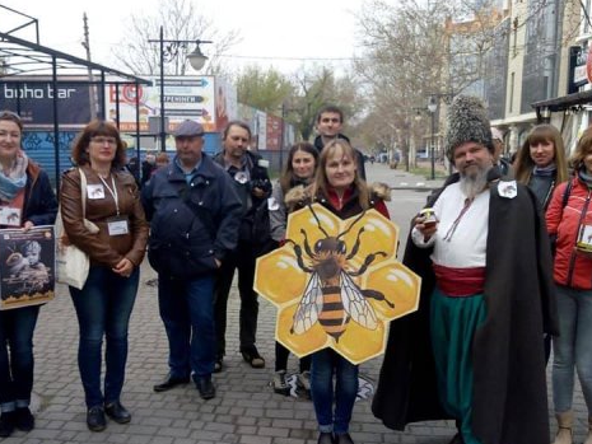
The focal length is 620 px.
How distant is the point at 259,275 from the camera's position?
3.48 m

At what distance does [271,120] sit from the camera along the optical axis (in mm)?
44338

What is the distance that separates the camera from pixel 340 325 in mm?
3421

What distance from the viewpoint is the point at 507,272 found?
10.1ft

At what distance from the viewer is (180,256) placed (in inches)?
165

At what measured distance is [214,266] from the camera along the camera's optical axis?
13.9 feet

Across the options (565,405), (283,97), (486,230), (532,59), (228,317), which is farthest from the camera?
(283,97)

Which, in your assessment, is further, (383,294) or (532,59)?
(532,59)

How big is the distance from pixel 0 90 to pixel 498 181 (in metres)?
18.9

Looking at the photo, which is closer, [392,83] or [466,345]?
[466,345]

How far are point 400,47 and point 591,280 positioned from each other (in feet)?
113

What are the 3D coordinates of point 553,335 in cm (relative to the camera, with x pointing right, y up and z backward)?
(135, -60, -332)

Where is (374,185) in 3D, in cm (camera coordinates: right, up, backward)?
(46, 22, -371)

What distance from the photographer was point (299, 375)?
15.8 feet

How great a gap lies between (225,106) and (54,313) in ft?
83.9

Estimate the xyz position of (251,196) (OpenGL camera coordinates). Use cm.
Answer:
(-35, 20, -484)

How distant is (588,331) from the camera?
11.9ft

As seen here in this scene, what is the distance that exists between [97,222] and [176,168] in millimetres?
734

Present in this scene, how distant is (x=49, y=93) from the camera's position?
20.6 m

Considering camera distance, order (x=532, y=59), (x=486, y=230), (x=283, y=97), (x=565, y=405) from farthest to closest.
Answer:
(x=283, y=97) > (x=532, y=59) > (x=565, y=405) > (x=486, y=230)

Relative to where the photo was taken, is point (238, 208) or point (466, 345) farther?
point (238, 208)

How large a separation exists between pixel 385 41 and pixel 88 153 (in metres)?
35.6

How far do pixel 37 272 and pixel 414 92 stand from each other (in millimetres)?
41856
